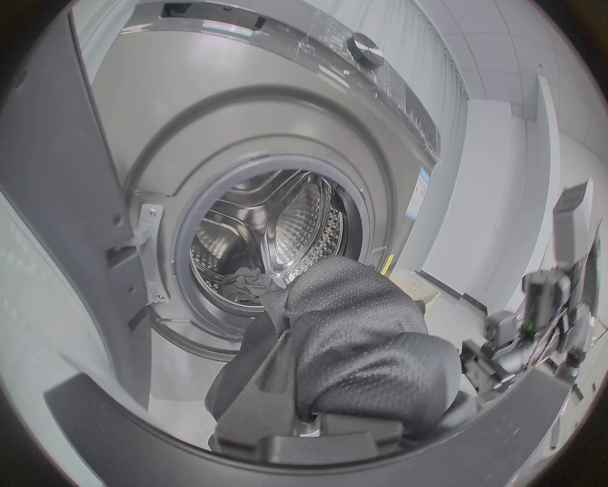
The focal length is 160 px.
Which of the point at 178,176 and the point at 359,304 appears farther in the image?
the point at 178,176

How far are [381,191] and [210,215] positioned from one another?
43.4cm

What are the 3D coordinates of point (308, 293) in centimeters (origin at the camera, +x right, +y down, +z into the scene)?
(0.2, 2.8, 8.8)

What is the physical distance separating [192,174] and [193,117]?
0.06 m

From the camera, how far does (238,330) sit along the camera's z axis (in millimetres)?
256

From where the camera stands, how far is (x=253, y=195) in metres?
0.45

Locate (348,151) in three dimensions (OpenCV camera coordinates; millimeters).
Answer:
(63, -128, 211)

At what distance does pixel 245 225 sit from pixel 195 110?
37.4 cm

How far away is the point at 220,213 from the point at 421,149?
0.52 m

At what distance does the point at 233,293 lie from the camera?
420mm

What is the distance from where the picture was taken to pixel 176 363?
20.9cm

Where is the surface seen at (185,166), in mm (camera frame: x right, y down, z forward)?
(-120, -77, 136)

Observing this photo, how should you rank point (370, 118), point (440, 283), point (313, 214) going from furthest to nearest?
point (440, 283) → point (313, 214) → point (370, 118)

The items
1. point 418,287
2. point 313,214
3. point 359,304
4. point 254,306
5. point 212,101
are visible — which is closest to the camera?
point 359,304

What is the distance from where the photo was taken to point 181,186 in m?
0.14

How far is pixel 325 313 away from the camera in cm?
7.4

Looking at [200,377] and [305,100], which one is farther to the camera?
[200,377]

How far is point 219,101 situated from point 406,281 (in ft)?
3.48

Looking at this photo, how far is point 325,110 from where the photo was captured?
0.554 ft

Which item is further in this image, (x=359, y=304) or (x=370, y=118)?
(x=370, y=118)

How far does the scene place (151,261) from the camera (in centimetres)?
14.8

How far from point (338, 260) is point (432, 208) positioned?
80.14 inches

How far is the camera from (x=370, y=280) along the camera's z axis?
0.09 metres
